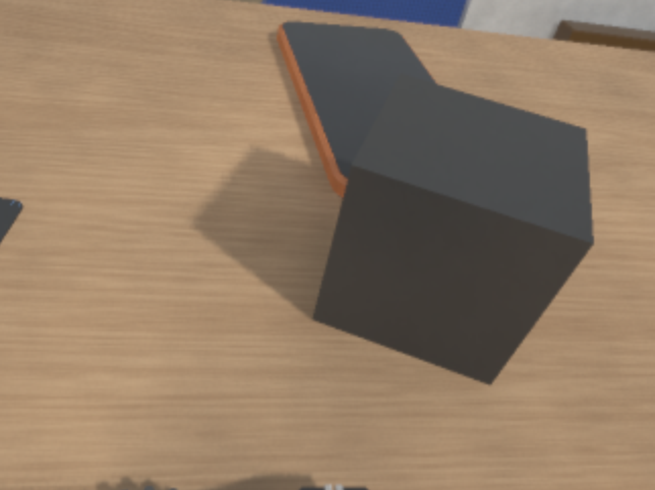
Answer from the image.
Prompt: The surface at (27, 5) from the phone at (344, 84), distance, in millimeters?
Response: 163 millimeters

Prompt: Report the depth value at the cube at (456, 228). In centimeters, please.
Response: 12.0 centimeters

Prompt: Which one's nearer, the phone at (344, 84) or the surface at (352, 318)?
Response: The surface at (352, 318)

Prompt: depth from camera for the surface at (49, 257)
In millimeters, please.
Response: 151 millimeters

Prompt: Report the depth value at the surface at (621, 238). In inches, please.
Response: 8.3 inches

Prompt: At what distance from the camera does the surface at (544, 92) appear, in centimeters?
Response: 30.0 centimeters

